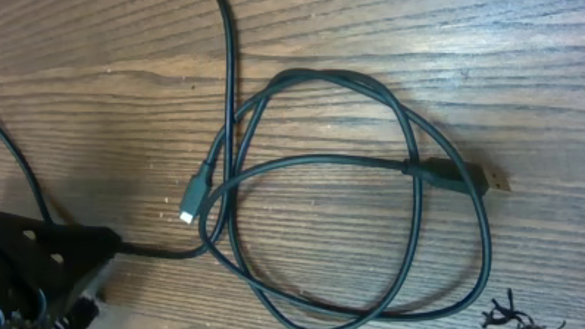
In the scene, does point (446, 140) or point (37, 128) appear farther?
point (37, 128)

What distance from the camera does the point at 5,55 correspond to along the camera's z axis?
0.324 metres

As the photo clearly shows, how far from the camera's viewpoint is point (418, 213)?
0.750ft

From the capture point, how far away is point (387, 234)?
0.786 ft

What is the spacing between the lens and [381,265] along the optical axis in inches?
9.57

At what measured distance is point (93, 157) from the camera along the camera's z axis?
1.004 feet

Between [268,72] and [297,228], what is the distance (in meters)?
0.085

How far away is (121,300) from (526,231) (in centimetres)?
24.8

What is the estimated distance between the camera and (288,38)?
0.246m

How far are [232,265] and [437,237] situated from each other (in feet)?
0.373

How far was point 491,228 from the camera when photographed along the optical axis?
0.221 m

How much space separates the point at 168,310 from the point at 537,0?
10.31 inches

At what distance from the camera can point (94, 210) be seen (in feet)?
1.022

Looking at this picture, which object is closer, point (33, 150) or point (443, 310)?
point (443, 310)

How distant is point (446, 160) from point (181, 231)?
0.520ft

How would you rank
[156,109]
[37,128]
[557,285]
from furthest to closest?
[37,128]
[156,109]
[557,285]

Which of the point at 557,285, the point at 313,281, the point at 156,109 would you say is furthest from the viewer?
the point at 156,109

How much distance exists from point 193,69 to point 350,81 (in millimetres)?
92

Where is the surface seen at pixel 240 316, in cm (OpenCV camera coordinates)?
(-3.1, 9.0, 27.9)

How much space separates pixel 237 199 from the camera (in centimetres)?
26.9

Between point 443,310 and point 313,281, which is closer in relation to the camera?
point 443,310

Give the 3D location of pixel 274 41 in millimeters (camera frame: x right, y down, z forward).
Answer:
(-10, -64, 249)

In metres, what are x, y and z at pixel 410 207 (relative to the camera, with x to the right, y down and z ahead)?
(0.058, 0.021, 0.234)
